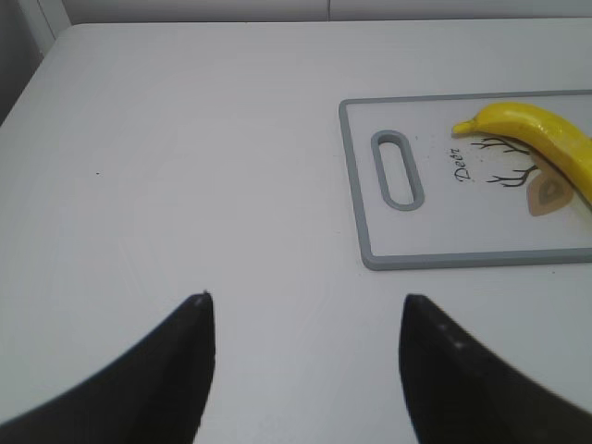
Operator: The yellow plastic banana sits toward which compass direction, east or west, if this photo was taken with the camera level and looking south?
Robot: west
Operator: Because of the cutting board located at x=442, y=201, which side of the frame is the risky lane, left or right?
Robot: right
